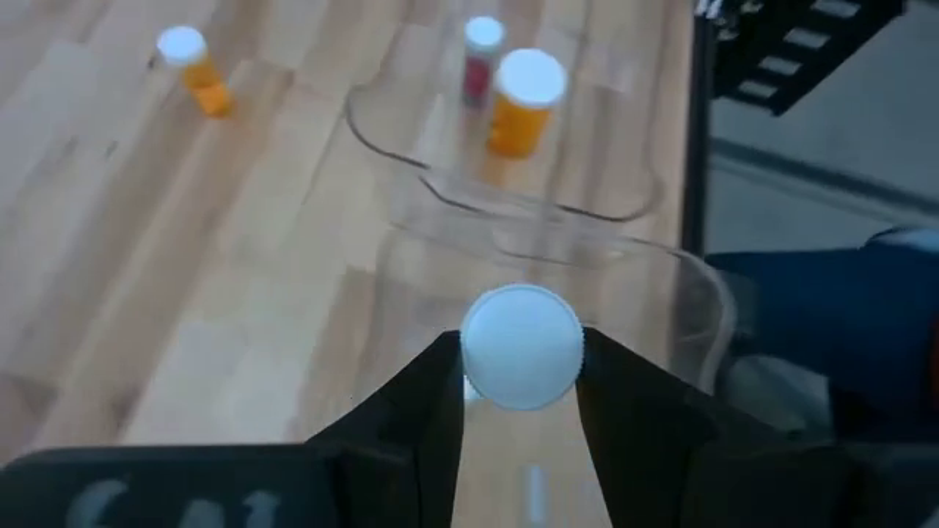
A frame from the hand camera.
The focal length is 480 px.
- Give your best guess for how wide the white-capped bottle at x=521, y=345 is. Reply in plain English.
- I'd estimate 2.5 cm.
